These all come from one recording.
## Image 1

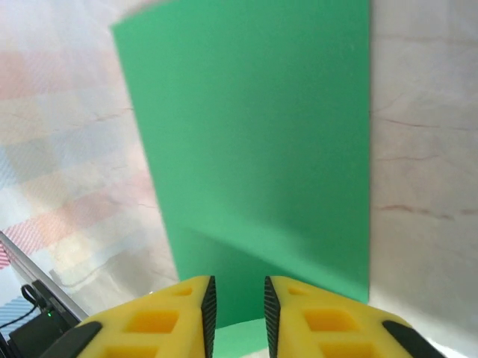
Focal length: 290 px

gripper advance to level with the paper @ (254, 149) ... 2.7 centimeters
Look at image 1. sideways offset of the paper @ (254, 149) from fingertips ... right: 0.5 centimeters
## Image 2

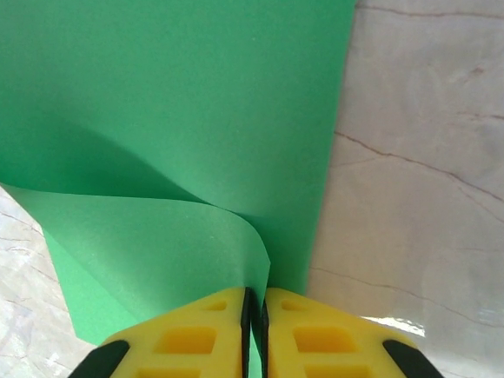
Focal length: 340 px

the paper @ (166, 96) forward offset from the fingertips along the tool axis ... 0.9 centimeters
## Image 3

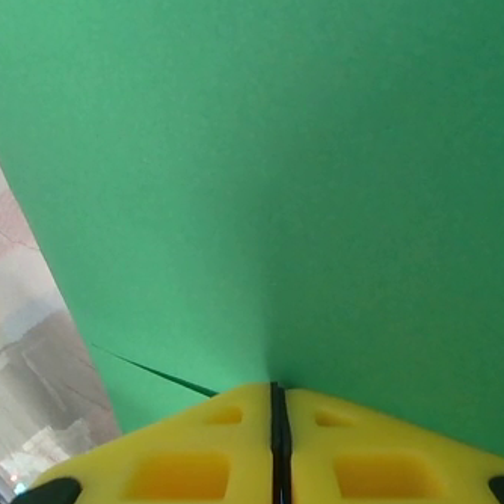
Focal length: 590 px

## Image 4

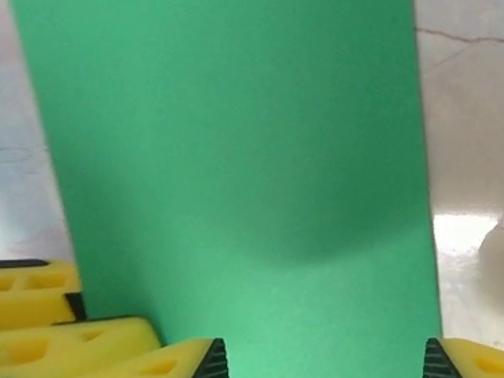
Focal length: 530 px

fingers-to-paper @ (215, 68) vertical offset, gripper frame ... up: 4.1 centimeters
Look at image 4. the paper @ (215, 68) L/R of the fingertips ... left
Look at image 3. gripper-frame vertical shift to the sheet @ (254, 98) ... up: 5.3 centimeters
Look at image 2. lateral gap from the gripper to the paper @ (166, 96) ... left: 2.0 centimeters
